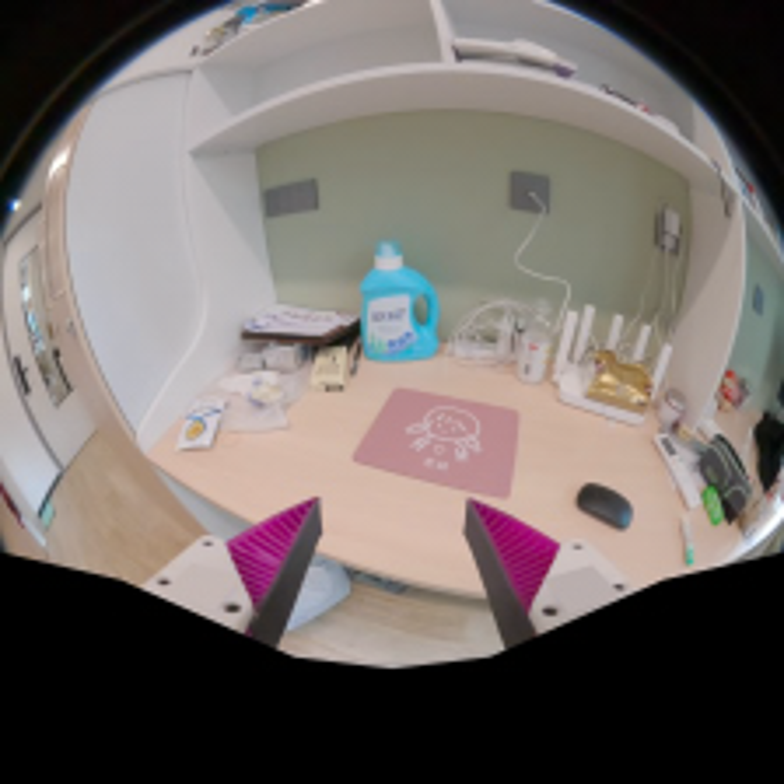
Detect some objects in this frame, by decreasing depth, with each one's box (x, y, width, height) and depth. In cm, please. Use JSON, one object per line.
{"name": "stack of papers", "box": [245, 304, 112, 32], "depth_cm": 80.9}
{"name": "blue detergent bottle", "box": [360, 242, 81, 118], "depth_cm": 62.7}
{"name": "white wifi router", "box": [553, 304, 119, 120], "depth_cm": 60.3}
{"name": "white cable", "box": [616, 248, 42, 109], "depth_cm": 59.2}
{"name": "white bottle", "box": [518, 301, 35, 84], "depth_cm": 58.7}
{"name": "clear plastic bag", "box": [203, 364, 109, 66], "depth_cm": 58.1}
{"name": "small white packet", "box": [178, 396, 50, 56], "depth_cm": 55.1}
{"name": "pink mouse pad", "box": [354, 388, 164, 109], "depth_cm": 50.9}
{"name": "gold animal figurine", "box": [584, 350, 67, 63], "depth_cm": 49.1}
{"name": "black computer mouse", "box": [578, 483, 56, 45], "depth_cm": 34.5}

